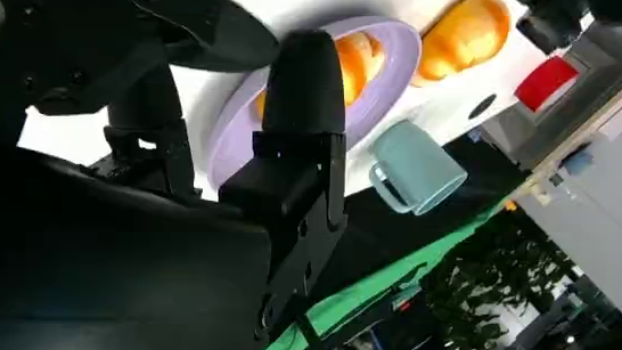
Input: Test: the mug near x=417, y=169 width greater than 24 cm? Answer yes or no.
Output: no
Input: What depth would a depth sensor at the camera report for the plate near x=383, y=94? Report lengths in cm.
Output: 40.2 cm
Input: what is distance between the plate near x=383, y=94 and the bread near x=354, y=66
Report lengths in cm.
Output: 12.9 cm
